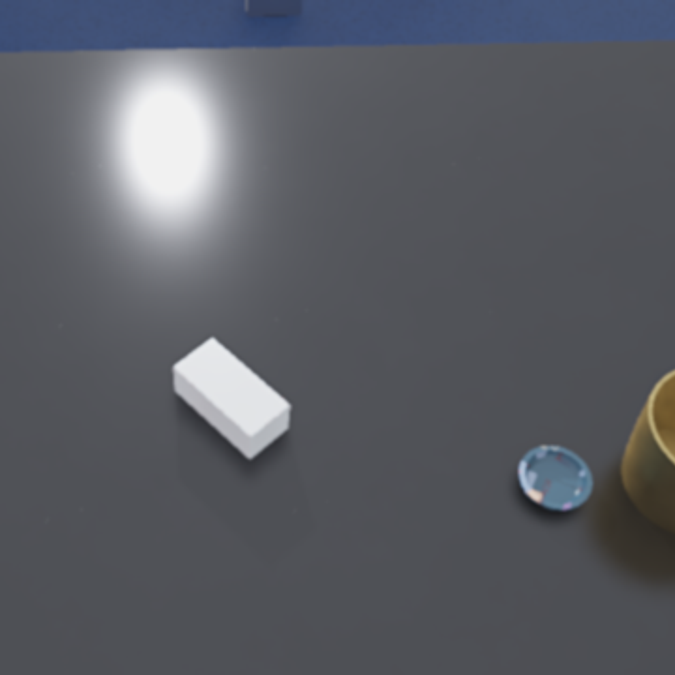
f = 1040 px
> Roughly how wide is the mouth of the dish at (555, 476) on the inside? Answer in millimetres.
43
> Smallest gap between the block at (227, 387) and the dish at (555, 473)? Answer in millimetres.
169
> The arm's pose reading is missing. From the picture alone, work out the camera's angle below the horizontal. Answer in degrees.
52
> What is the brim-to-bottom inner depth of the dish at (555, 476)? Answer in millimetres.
8
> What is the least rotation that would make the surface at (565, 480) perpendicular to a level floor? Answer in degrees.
89
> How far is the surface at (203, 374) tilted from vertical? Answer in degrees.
90
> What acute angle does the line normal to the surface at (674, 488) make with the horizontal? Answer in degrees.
2
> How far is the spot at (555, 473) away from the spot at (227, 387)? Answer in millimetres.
244
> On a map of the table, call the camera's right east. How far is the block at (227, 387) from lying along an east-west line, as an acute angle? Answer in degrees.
43
